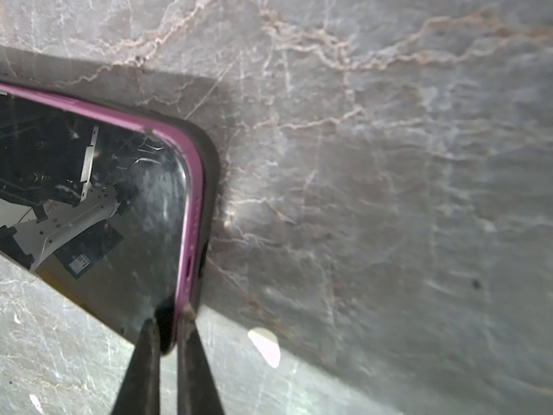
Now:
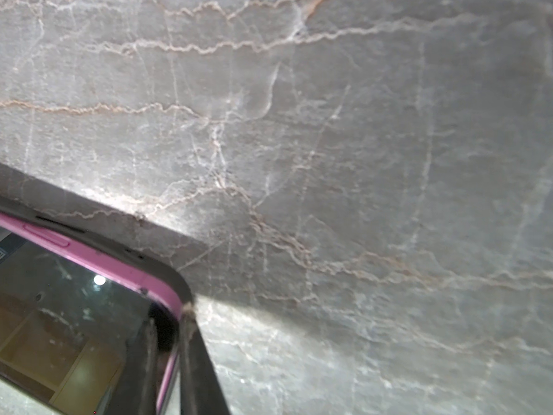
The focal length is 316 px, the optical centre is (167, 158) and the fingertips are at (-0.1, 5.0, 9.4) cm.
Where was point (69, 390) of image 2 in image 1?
[100, 286]
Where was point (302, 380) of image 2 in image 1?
[355, 238]
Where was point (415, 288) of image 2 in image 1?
[521, 55]
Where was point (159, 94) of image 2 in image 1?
out of view
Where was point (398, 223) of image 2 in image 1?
out of view
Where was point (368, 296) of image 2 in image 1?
[442, 89]
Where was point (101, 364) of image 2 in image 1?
[126, 255]
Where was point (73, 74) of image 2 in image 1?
out of view
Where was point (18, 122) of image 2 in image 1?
out of view
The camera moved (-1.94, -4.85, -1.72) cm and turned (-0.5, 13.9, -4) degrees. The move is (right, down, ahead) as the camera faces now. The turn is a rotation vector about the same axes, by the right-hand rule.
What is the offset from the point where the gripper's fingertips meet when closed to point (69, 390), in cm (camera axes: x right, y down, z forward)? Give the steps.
In image 1: (100, 286)
Lens distortion: small
With the camera's turn undone = (100, 286) rotated by (0.5, -13.9, 4) degrees = (4, 286)
Disparity in y = 286 - 390 = -104 px
Pixels from centre = 286 - 158 = 128 px
Depth = (focal length * move down - pixels from centre * move ahead) / disparity = (316 * (-4.85) - 128 * (-1.72)) / (-104) = (-1532.6 - (-220.16)) / (-104) = -1312.44 / (-104) = 12.6 cm
Right of the camera ~ -3.9 cm
Down from the camera ~ 8.7 cm
From the fingertips = (right, down, depth) - fingertips = (-3.9, 8.7, 12.6) - (-0.1, 5.0, 9.4) = (-3.8, 3.7, 3.2) cm
If I closed now, would that point be between the fingertips? no
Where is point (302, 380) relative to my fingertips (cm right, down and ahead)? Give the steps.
In image 1: (355, 238)
Lens distortion: small
With the camera's turn undone = (355, 238) rotated by (0.5, -13.9, 4) degrees = (257, 236)
Disparity in y = 236 - 380 = -144 px
Pixels from centre = 236 - 158 = 78 px
Depth = (focal length * move down - pixels from centre * move ahead) / disparity = (316 * (-4.85) - 78 * (-1.72)) / (-144) = (-1532.6 - (-134.16)) / (-144) = -1398.44 / (-144) = 9.7 cm
Right of the camera ~ 4.2 cm
Down from the camera ~ 6.4 cm
From the fingertips = (right, down, depth) - fingertips = (4.2, 6.4, 9.7) - (-0.1, 5.0, 9.4) = (4.3, 1.4, 0.3) cm
If I closed now, would that point be between the fingertips? maybe
